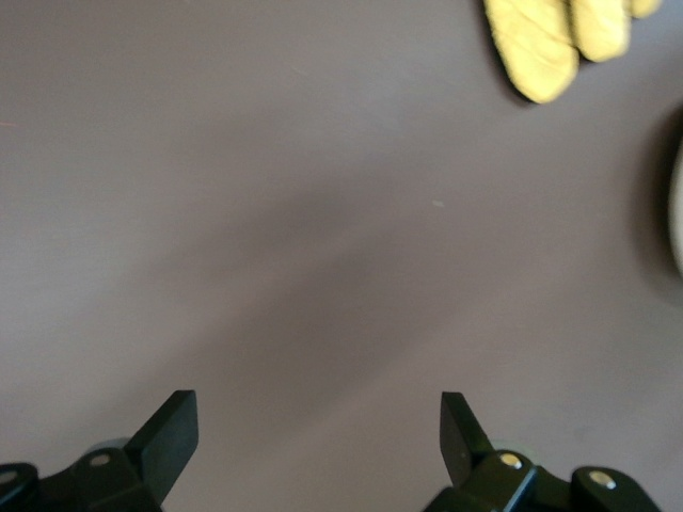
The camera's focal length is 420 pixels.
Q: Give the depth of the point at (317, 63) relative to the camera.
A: About 13.9 inches
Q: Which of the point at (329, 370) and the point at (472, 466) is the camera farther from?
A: The point at (329, 370)
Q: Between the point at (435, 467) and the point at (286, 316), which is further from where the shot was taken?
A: The point at (435, 467)
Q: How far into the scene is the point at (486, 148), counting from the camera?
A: About 16.9 inches
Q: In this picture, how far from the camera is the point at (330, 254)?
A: About 14.9 inches
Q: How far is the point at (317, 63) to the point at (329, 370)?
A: About 10.9 inches
